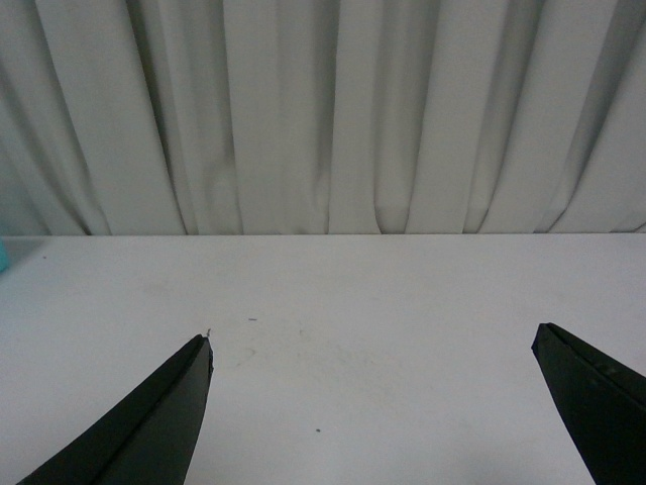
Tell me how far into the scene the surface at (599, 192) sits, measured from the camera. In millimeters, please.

605 millimeters.

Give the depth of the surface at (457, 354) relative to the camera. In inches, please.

17.7 inches.

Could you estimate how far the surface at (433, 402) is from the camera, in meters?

0.394 meters.

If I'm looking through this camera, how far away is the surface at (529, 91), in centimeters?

52.1 centimeters.

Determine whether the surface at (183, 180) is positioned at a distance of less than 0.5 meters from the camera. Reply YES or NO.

NO.

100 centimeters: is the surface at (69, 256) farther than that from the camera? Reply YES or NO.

NO.

